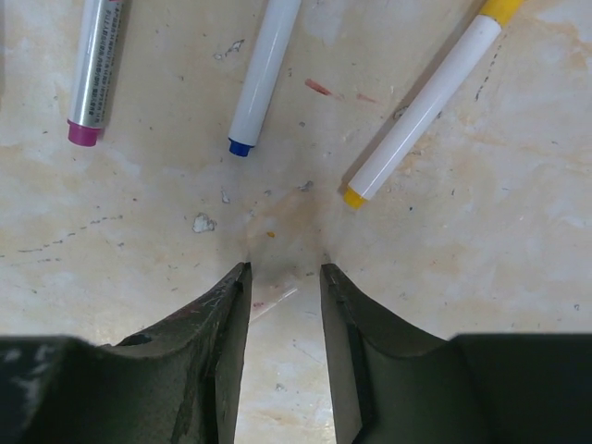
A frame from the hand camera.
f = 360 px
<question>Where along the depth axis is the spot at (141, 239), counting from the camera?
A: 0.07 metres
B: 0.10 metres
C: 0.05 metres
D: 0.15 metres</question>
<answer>D: 0.15 metres</answer>
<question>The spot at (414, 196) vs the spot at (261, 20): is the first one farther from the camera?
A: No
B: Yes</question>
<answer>B: Yes</answer>
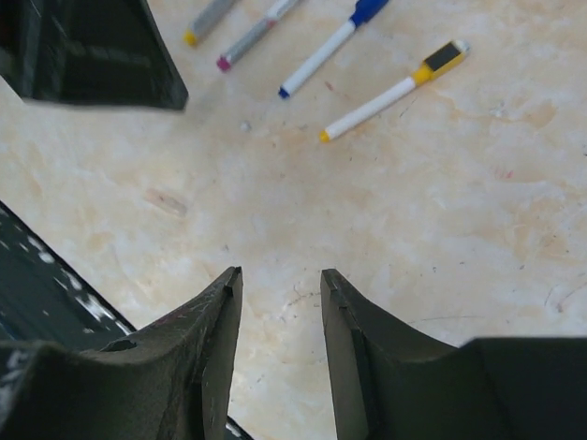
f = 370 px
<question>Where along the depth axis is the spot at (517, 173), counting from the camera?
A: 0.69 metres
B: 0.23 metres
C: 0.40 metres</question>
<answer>B: 0.23 metres</answer>
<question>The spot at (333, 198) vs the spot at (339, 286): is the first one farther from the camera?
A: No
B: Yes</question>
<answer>B: Yes</answer>
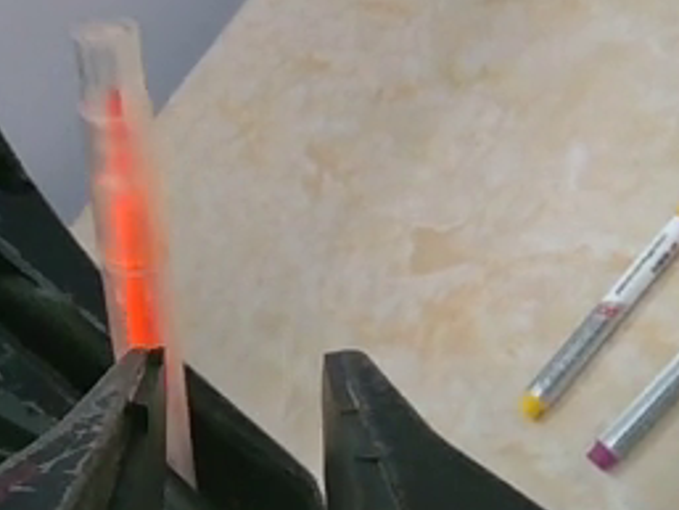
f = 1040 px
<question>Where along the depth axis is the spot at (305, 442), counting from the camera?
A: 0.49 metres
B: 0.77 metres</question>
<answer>A: 0.49 metres</answer>
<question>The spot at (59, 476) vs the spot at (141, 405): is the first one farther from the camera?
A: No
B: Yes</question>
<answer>A: No</answer>
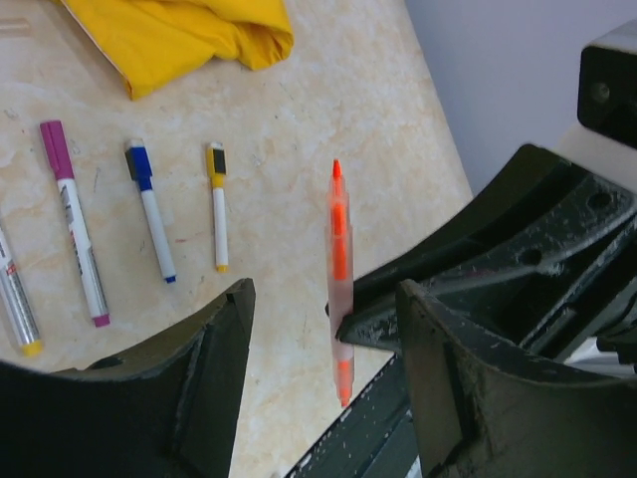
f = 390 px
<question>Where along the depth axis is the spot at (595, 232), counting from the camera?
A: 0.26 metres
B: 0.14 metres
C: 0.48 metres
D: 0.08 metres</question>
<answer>B: 0.14 metres</answer>
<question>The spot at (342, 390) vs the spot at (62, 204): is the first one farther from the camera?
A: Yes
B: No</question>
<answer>B: No</answer>
